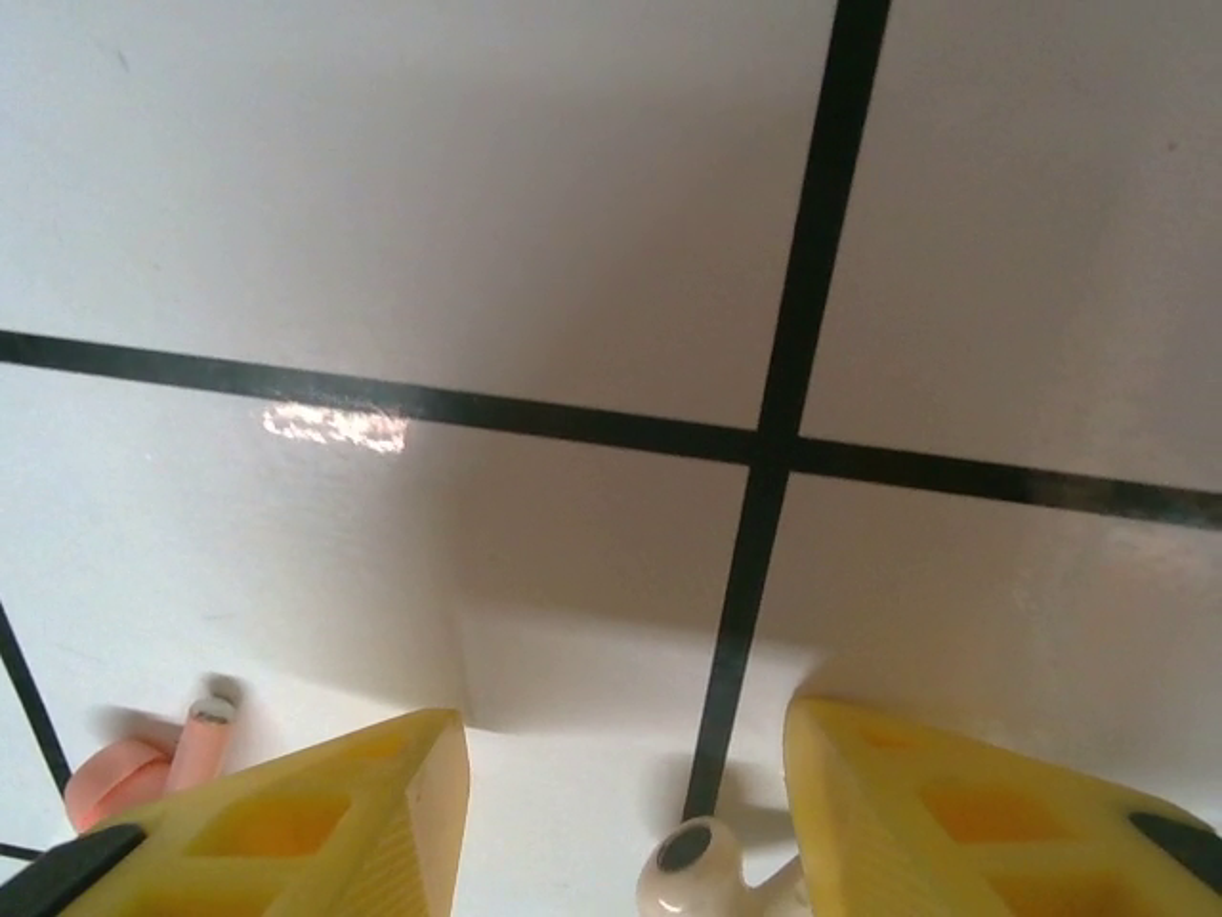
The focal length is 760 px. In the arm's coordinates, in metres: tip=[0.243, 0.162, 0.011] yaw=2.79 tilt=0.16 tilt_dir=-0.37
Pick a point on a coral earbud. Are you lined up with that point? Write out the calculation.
Coral earbud: pixel (144, 763)
Spot straight below the gripper: (630, 729)
Error right in the image ≈ -0.071 m
Error up in the image ≈ -0.012 m
Image right, in the arm's axes = (cos(yaw), sin(yaw)) = (cos(2.79), sin(2.79)) = (-0.939, 0.344)
Image up, in the arm's axes = (-sin(yaw), cos(yaw)) = (-0.344, -0.939)
Move = error right * image right + error up * image up = -0.071 * (-0.939, 0.344) + (-0.012) * (-0.344, -0.939) = (0.071, -0.013) m
Target = tip + move = (0.243, 0.162) + (0.071, -0.013) = (0.314, 0.149) m
Distance to move = sqrt(0.071^2 + (-0.013)^2) = 0.072 m
Lined up (within 0.02 m)? 0.072 >= 0.02, so no
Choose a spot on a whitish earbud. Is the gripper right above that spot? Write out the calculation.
Whitish earbud: pixel (699, 868)
Spot straight below the gripper: (630, 729)
Error right in the image ≈ 0.010 m
Error up in the image ≈ -0.009 m
Image right, in the arm's axes = (cos(yaw), sin(yaw)) = (cos(2.79), sin(2.79)) = (-0.939, 0.344)
Image up, in the arm's axes = (-sin(yaw), cos(yaw)) = (-0.344, -0.939)
Move = error right * image right + error up * image up = 0.010 * (-0.939, 0.344) + (-0.009) * (-0.344, -0.939) = (-0.006, 0.012) m
Target = tip + move = (0.243, 0.162) + (-0.006, 0.012) = (0.237, 0.174) m
Distance to move = sqrt((-0.006)^2 + 0.012^2) = 0.013 m
Lined up (within 0.02 m)? 0.013 < 0.02, so yes
